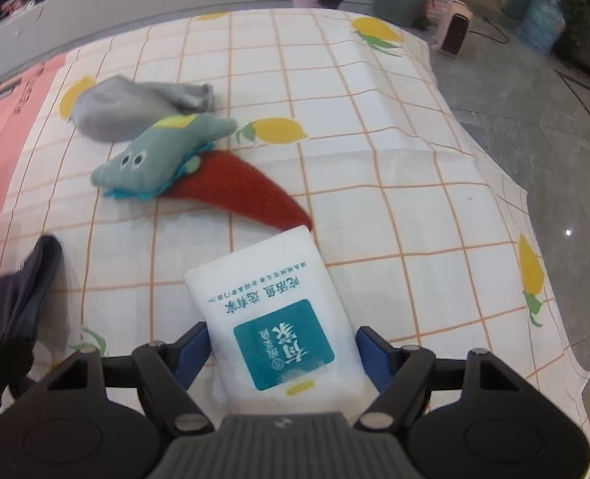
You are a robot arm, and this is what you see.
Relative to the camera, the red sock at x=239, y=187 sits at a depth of 17.8 centimeters.
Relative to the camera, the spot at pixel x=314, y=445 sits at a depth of 4.8 centimeters.
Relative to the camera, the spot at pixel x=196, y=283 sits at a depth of 11.7 centimeters.
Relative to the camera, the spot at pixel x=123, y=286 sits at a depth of 16.4 centimeters.
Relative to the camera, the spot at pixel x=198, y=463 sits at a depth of 4.2 centimeters.
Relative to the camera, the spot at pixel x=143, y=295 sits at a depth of 16.3 centimeters.
